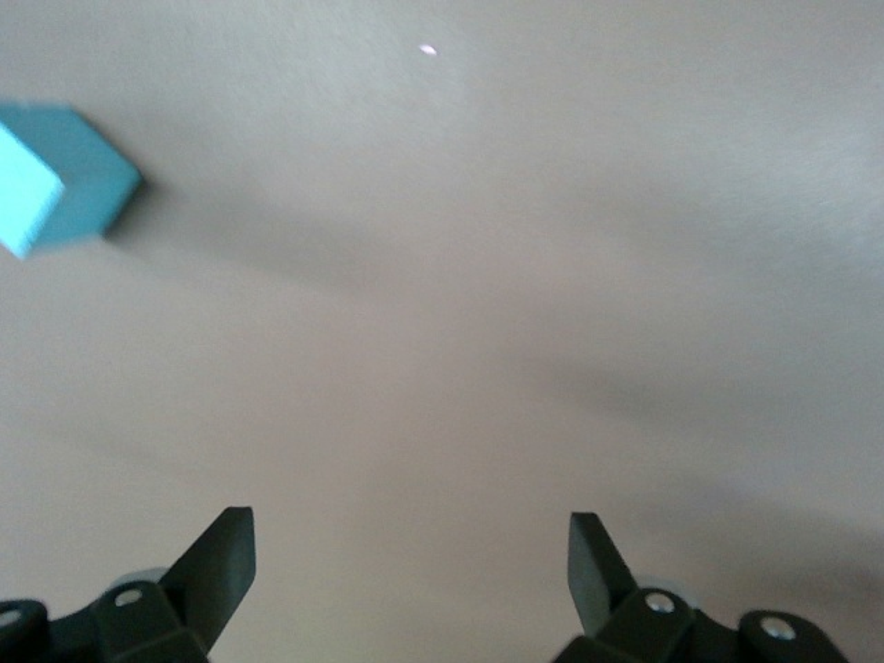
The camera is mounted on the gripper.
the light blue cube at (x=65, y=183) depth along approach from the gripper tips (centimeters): 13.5
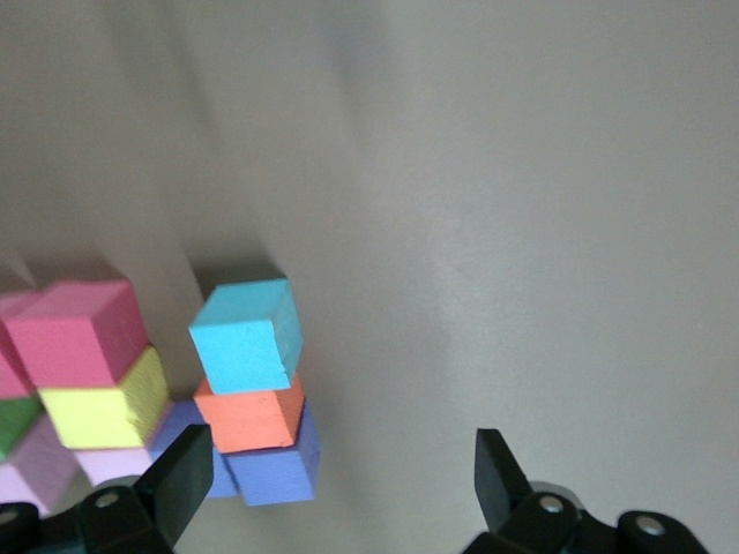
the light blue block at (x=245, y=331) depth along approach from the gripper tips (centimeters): 14.0
